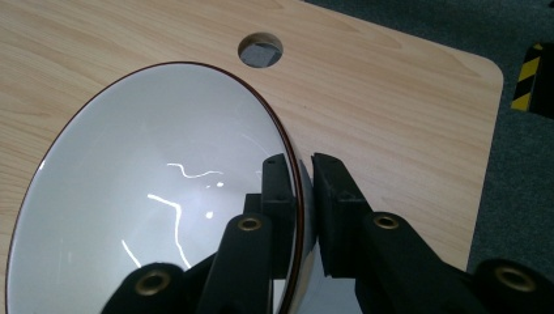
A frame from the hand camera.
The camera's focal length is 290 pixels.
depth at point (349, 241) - 75 millimetres
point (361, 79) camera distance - 296 millimetres
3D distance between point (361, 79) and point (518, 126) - 1028 millimetres
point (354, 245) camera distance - 75 millimetres
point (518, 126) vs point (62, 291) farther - point (518, 126)
